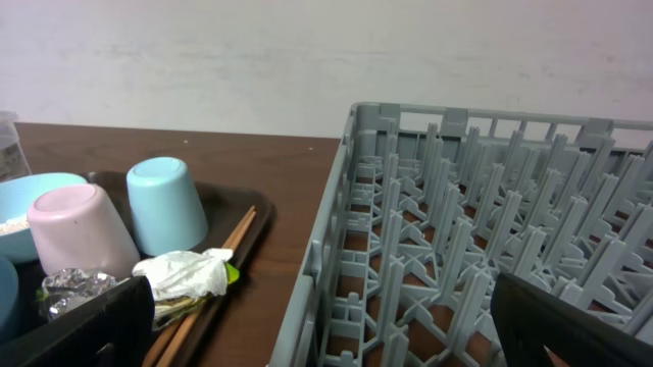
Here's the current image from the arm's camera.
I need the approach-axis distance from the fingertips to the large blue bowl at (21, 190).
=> 9.5 inches.
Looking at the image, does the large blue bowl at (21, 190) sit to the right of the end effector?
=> Nope.
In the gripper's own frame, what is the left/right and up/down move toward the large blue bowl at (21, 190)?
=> 12.8 inches left, 3.3 inches down.
